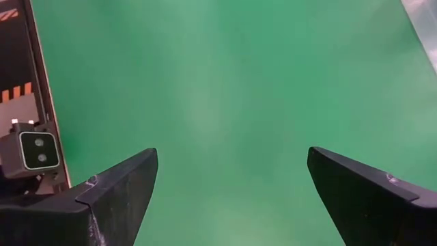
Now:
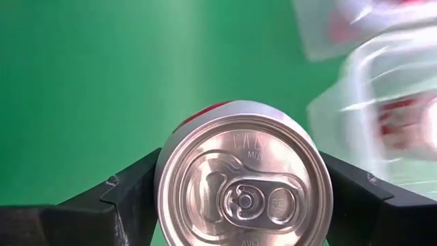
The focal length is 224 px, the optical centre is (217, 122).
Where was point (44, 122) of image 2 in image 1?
[114, 64]
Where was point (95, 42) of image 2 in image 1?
out of view
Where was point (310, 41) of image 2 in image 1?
out of view
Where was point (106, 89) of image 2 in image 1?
[175, 17]
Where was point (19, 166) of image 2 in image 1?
[97, 114]
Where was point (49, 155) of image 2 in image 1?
[127, 96]
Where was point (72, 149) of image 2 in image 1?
[151, 85]
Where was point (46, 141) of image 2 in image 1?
[120, 82]
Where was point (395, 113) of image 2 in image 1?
out of view
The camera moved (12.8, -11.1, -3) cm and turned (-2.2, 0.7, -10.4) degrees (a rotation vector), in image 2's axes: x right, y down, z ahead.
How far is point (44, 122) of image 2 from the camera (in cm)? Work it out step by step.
Same point in image 1: (114, 64)
Lens distortion: small
Corrected for the turn = (114, 64) rotated by (2.2, -0.7, 10.4) degrees = (123, 36)
Disparity in y = 36 − 122 = -86 px
Pixels from centre = 36 − 122 = -86 px
Depth = (focal length × move down − pixels from centre × move ahead) ÷ disparity = (224 × (-11.1) − (-86) × (-3)) ÷ (-86) = (-2486.4 − 258) ÷ (-86) = -2744.4 ÷ (-86) = 31.9 cm
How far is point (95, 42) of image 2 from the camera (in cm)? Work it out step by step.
Same point in image 1: out of view, so can't triangulate
Estimated depth ≈ 32.6 cm
